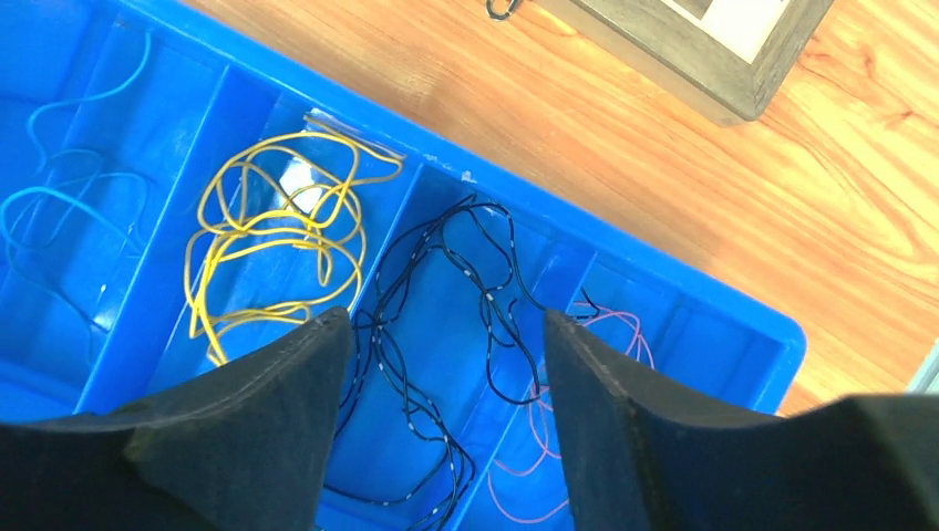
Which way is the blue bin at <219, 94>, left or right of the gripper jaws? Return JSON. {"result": "left"}
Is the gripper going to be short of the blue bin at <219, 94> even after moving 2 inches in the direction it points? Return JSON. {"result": true}
